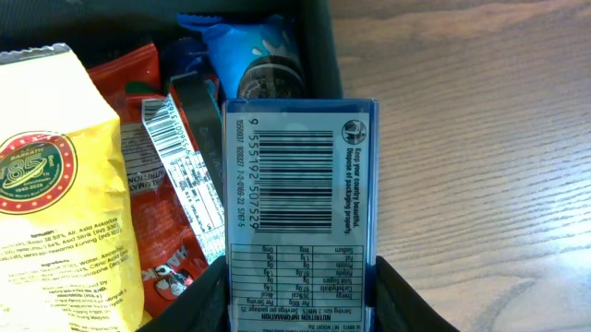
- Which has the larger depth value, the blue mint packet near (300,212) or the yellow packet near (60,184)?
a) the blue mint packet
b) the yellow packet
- b)
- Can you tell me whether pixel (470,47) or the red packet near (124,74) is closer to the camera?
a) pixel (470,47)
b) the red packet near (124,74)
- b)
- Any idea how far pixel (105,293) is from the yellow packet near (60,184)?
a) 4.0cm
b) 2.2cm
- a)
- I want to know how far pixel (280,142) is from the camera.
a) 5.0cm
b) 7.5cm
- b)
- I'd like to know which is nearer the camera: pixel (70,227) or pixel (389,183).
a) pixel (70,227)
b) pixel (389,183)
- a)
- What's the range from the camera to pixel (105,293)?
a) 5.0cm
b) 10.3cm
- b)
